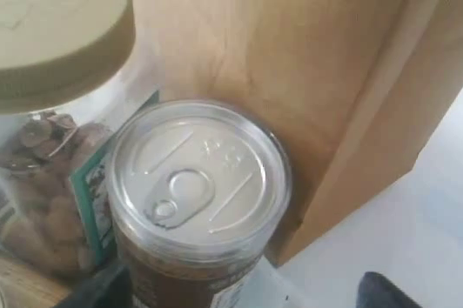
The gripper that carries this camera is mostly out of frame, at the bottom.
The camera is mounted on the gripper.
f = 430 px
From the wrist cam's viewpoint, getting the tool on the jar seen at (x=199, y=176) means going up.
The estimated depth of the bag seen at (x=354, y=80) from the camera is 16.1 centimeters.
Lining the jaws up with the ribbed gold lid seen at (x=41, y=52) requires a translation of 5.9 centimeters left and 6.5 centimeters up.
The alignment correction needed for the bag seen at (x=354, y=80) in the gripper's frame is 4.1 centimeters right and 5.4 centimeters up.
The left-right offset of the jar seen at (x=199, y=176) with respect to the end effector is 1.7 centimeters left.
